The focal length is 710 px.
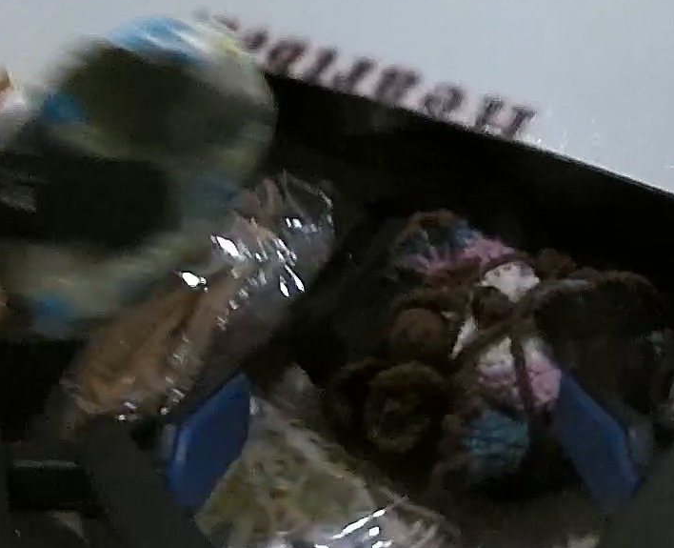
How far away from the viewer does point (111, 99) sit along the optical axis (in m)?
0.141

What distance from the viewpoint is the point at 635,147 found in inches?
10.64

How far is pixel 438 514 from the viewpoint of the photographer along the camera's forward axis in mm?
195

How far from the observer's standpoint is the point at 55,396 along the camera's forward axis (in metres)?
0.251

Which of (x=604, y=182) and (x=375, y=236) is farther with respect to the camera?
(x=375, y=236)

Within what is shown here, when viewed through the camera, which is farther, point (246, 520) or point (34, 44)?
point (34, 44)

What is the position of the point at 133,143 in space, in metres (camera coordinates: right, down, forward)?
(-0.043, -0.027, 0.144)

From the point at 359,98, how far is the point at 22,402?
0.536ft

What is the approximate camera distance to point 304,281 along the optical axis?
0.803ft

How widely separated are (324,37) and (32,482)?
1.031 ft

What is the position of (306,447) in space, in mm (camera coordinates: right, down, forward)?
(-10, 52, 209)

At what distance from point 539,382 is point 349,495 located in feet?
0.208

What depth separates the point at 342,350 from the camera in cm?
22.2

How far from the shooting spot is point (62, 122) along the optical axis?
0.461 ft

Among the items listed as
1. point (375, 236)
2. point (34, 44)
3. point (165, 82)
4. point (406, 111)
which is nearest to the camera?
point (165, 82)

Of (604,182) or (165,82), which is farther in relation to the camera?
(604,182)

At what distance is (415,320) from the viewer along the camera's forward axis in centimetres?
19.6

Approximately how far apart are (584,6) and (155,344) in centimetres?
25.5

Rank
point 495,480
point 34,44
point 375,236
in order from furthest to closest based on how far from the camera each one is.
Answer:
point 34,44 → point 375,236 → point 495,480

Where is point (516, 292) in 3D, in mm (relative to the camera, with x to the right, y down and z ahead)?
(51, 6, 197)

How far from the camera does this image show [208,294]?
25.0 cm

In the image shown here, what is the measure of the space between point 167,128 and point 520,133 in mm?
187

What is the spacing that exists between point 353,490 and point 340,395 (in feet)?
0.093
